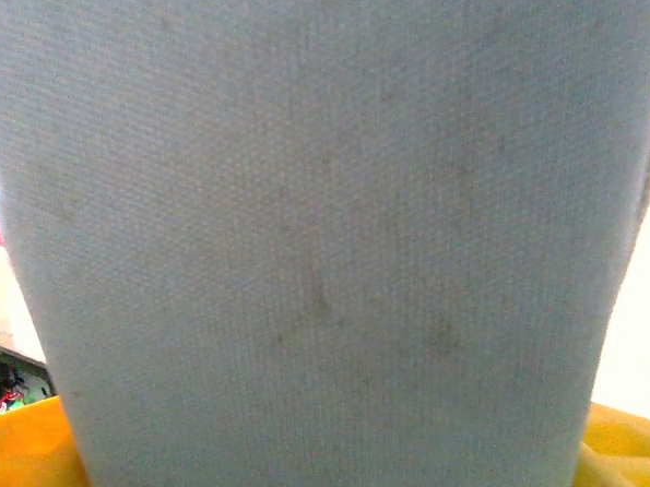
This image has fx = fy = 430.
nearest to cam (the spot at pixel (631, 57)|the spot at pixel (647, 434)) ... the spot at pixel (631, 57)
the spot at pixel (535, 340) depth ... 5.5 cm
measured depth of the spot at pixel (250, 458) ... 6.1 cm
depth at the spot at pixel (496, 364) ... 5.6 cm
